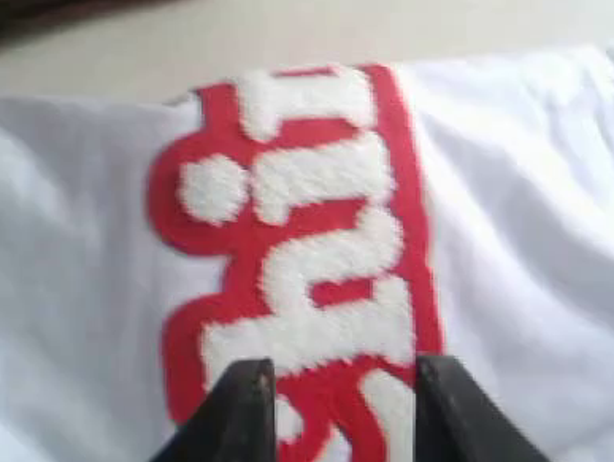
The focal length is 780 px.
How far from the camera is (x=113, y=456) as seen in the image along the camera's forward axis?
0.234m

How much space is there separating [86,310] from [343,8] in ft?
0.483

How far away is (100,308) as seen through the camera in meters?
0.251

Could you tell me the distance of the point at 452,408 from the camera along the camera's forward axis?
3.81 inches

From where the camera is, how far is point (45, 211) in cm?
25.8

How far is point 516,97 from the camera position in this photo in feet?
0.963

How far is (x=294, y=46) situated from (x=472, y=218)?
3.63 inches

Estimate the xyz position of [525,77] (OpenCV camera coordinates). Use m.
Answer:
(0.085, -0.059, 0.297)

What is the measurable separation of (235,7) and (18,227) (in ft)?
0.367

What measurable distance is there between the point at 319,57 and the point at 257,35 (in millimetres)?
24

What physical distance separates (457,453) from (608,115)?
9.52 inches

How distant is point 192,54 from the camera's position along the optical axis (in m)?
0.283

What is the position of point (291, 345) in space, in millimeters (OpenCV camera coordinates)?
(-5, 35, 240)

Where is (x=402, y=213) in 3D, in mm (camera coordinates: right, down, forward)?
(32, -6, 261)

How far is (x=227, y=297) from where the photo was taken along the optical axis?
242 millimetres

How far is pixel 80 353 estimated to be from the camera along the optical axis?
0.246m

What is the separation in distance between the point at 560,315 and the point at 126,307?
147mm

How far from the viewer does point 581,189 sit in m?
0.286
